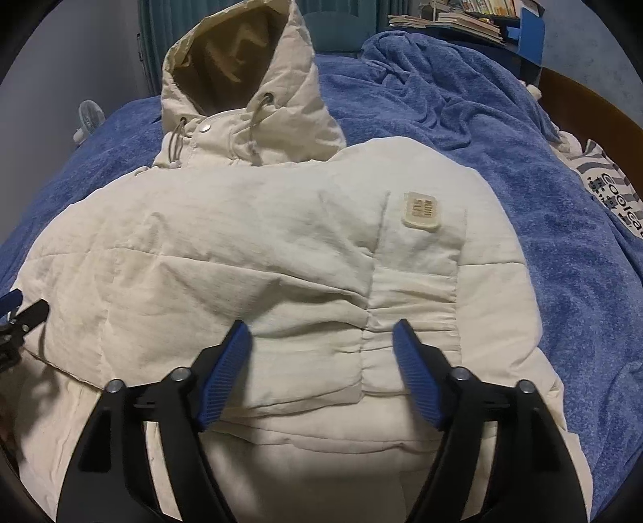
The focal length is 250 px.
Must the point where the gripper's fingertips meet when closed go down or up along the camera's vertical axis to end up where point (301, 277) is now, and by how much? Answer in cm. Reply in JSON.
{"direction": "up", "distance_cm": 3.1}

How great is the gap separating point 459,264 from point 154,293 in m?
0.167

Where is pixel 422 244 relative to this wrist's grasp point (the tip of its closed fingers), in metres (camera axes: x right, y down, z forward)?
(0.054, -0.048, 0.001)

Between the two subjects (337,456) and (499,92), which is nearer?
(337,456)

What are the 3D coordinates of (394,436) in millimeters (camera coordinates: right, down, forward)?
(33, 79, 91)

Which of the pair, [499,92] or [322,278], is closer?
[322,278]

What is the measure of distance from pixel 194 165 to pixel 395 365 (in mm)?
258

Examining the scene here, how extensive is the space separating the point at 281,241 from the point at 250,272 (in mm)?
20

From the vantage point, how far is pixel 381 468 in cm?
8.3

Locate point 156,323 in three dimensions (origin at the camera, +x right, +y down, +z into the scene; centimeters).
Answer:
(-8.0, 2.8, 9.7)

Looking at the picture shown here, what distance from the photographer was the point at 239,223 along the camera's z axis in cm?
11.3

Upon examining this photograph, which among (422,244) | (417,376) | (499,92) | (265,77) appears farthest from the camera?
(499,92)

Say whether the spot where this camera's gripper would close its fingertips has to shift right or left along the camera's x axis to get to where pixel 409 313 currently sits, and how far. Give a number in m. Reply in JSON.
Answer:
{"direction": "right", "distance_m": 0.042}

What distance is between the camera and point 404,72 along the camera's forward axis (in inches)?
18.38

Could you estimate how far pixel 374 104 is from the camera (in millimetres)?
419

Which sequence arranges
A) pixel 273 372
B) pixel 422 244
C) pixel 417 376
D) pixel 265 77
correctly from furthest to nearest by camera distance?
pixel 265 77 → pixel 422 244 → pixel 273 372 → pixel 417 376

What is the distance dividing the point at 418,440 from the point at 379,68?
76.4 centimetres

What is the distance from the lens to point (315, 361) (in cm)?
10.7

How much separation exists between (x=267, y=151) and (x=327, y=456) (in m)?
0.254

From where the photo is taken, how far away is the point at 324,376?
102 mm

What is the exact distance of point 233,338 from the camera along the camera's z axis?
94mm

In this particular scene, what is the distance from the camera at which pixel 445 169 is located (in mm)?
208

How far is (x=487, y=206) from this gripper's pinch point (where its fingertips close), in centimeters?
15.7

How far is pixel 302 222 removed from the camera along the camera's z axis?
0.119 meters

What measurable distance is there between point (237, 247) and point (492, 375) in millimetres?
141

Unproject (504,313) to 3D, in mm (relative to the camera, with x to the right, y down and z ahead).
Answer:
(101, 27, 109)

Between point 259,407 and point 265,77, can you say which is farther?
point 265,77
